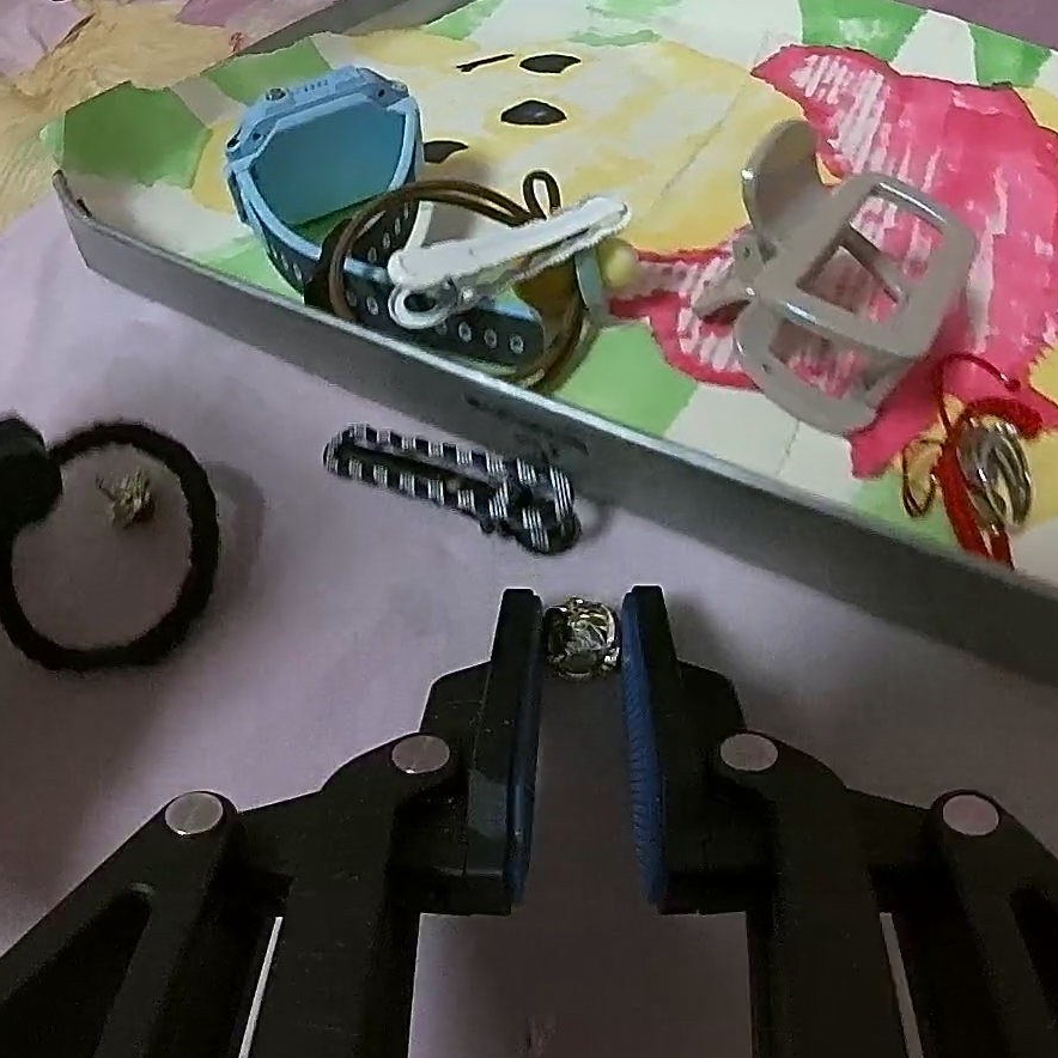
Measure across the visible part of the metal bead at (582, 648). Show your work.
Actual size ≈ 1.5 cm
Edges: (577, 596), (585, 678)
Size in pixels = √((585 - 577)² + (678 - 596)²) = 82 px
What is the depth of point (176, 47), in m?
1.230
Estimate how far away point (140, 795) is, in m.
0.105
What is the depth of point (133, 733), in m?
0.113
